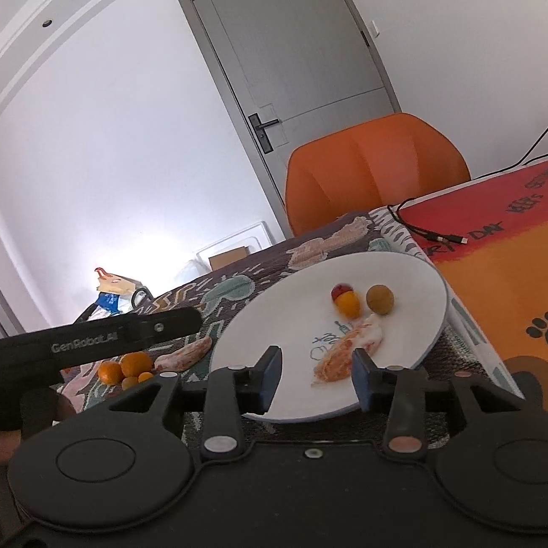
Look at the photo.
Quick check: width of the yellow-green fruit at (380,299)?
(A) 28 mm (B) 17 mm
(A) 28 mm
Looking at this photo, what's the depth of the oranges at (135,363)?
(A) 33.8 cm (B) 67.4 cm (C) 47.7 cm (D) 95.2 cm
(A) 33.8 cm
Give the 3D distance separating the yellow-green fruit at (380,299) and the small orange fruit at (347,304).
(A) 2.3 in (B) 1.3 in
(B) 1.3 in
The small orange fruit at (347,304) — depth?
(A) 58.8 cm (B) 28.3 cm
(B) 28.3 cm
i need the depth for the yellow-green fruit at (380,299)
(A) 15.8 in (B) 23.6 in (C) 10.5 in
(C) 10.5 in
